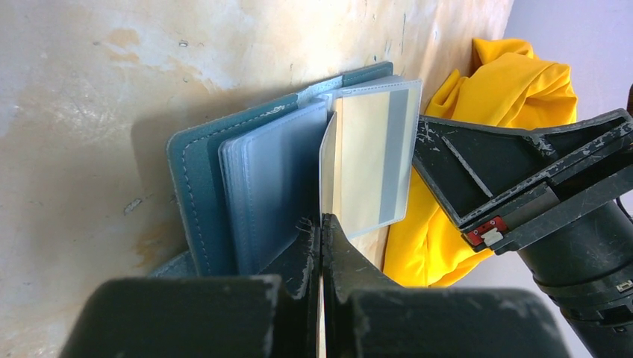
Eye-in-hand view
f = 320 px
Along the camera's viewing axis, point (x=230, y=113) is 0.113 meters out.
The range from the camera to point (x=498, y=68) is 0.280 meters.
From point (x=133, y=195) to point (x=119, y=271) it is 0.024 meters.
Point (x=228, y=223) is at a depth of 0.106 meters.
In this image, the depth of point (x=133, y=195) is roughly 0.092 meters.
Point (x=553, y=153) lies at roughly 0.173 meters from the camera.
